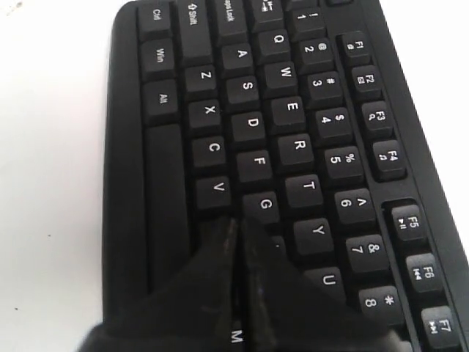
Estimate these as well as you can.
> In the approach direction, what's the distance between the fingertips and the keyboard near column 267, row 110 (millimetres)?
About 63 mm, forward only.
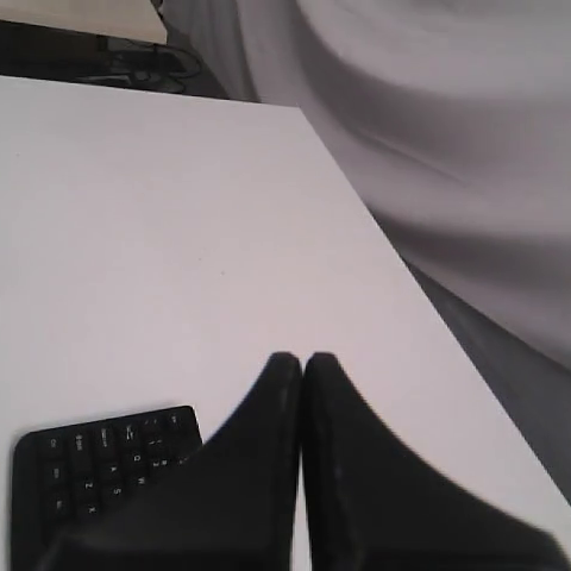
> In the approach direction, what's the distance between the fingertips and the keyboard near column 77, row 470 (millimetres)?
About 269 mm, forward only.
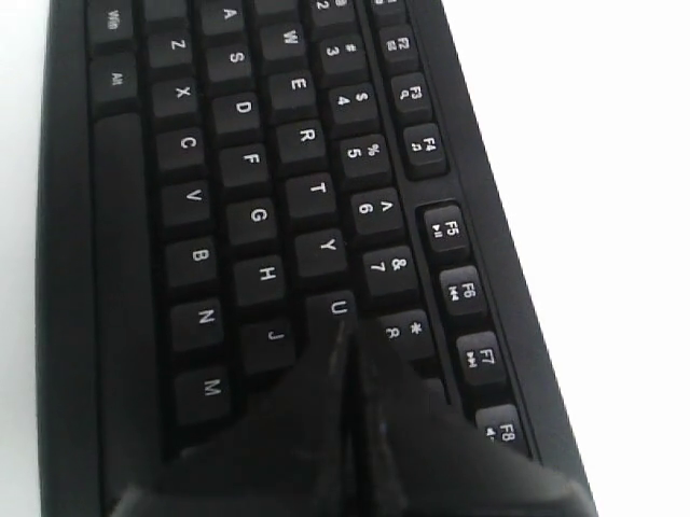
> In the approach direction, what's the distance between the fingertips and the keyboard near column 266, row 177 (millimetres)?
About 61 mm, forward only.
